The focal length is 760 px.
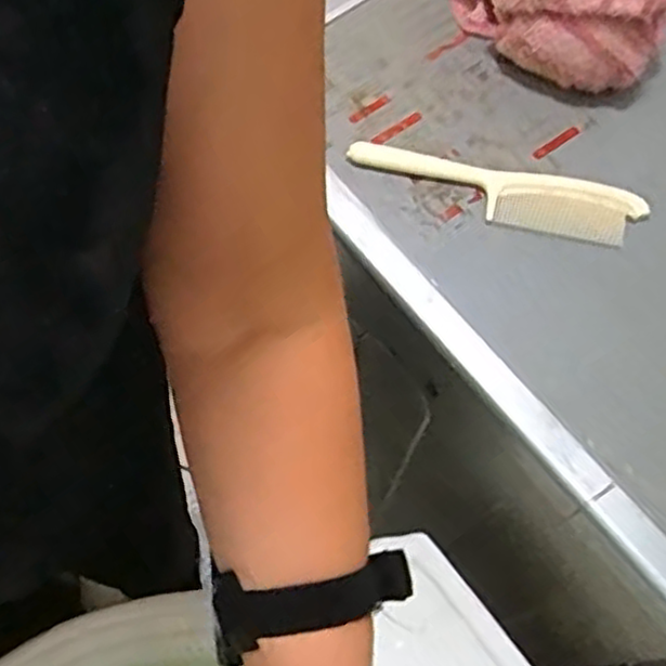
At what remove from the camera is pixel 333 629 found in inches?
12.61

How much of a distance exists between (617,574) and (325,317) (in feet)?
0.849

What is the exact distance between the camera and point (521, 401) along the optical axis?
482mm

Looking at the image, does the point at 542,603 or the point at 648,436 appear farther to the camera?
the point at 542,603

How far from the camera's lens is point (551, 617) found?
1.883 feet

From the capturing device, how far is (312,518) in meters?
0.311

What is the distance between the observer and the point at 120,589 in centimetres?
51.3

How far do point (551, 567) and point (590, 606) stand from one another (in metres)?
0.033

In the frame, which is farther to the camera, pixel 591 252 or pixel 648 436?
pixel 591 252

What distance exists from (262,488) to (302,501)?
0.017 meters

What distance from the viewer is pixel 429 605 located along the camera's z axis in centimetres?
53.9

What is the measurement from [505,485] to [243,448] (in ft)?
0.912

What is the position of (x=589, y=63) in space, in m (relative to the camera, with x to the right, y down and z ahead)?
(0.170, -0.182, 0.558)

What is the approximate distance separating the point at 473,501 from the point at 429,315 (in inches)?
6.38

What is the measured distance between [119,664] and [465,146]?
1.454 ft

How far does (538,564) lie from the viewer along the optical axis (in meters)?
0.550

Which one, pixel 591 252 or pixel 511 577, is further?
pixel 511 577

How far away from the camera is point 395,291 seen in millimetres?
518

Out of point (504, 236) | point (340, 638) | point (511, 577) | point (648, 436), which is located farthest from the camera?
point (511, 577)

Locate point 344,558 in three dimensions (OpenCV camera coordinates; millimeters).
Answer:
(4, 96, 324)

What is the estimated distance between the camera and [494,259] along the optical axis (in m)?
0.529

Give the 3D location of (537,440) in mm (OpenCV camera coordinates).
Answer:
(119, 65, 470)

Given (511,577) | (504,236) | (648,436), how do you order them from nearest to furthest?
(648,436) → (504,236) → (511,577)
